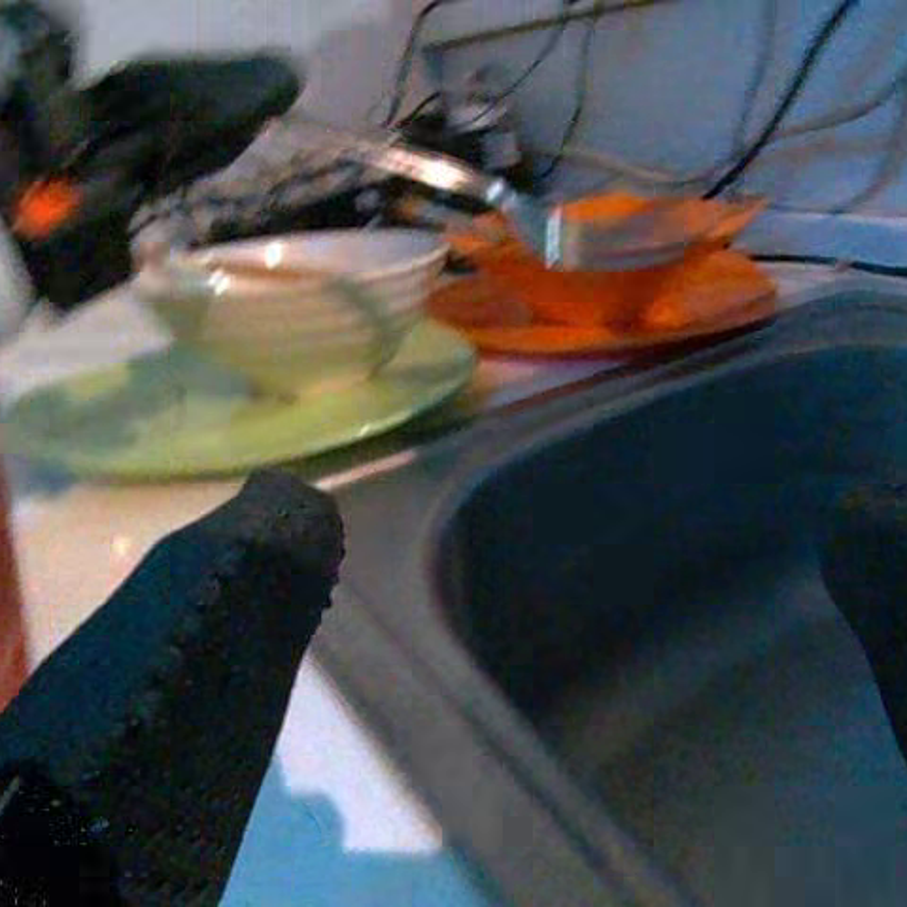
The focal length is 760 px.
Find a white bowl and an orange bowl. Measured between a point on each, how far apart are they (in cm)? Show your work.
White bowl: pixel (303, 335), depth ≈ 35.0 cm
Orange bowl: pixel (564, 297), depth ≈ 46.1 cm
Difference across the image ≈ 13.1 cm
Depth difference = 46.1 − 35.0 = 11.1 cm
Total distance = √(difference across the image² + depth difference²) = √(13.1² + 11.1²) = 17.2 cm
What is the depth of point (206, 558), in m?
0.073
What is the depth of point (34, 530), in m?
0.307
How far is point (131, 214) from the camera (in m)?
0.232
